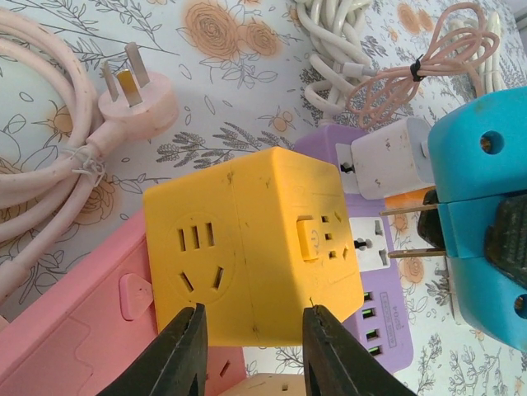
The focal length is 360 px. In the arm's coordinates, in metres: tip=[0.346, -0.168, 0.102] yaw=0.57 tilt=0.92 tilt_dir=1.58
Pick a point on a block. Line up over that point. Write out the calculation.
Block: at (226, 212)
Where the gripper would land: (222, 324)
Offset right in the picture ≈ -0.002 m
Offset up in the picture ≈ 0.034 m
Picture right, in the arm's axes = (cos(yaw), sin(yaw)) = (cos(0.57), sin(0.57)) = (0.842, 0.540)
Picture up, in the arm's axes = (-sin(yaw), cos(yaw)) = (-0.540, 0.842)
Move = offset right × picture right + offset up × picture up = -0.002 × (0.842, 0.540) + 0.034 × (-0.540, 0.842) = (-0.020, 0.028) m
Goal = tip + move = (0.346, -0.168) + (-0.020, 0.028) = (0.326, -0.140) m
Length of the move = √((-0.020)² + 0.028²) = 0.034 m
Lined up already (within 0.02 m)? 0.034 ≥ 0.02, so no
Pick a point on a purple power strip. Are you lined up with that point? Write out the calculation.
Purple power strip: at (326, 143)
Where the gripper would land: (222, 324)
Offset right in the picture ≈ 0.101 m
Offset up in the picture ≈ 0.105 m
Picture right, in the arm's axes = (cos(yaw), sin(yaw)) = (cos(0.57), sin(0.57)) = (0.842, 0.540)
Picture up, in the arm's axes = (-sin(yaw), cos(yaw)) = (-0.540, 0.842)
Move = offset right × picture right + offset up × picture up = 0.101 × (0.842, 0.540) + 0.105 × (-0.540, 0.842) = (0.028, 0.143) m
Goal = tip + move = (0.346, -0.168) + (0.028, 0.143) = (0.374, -0.025) m
Length of the move = √(0.028² + 0.143²) = 0.146 m
Lined up (within 0.02 m)? 0.146 ≥ 0.02, so no
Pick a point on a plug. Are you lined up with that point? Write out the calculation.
Plug: at (139, 110)
Where the gripper would land: (222, 324)
Offset right in the picture ≈ -0.019 m
Offset up in the picture ≈ 0.091 m
Picture right, in the arm's axes = (cos(yaw), sin(yaw)) = (cos(0.57), sin(0.57)) = (0.842, 0.540)
Picture up, in the arm's axes = (-sin(yaw), cos(yaw)) = (-0.540, 0.842)
Move = offset right × picture right + offset up × picture up = -0.019 × (0.842, 0.540) + 0.091 × (-0.540, 0.842) = (-0.065, 0.066) m
Goal = tip + move = (0.346, -0.168) + (-0.065, 0.066) = (0.281, -0.102) m
Length of the move = √((-0.065)² + 0.066²) = 0.093 m
Lined up (within 0.02 m)? 0.093 ≥ 0.02, so no
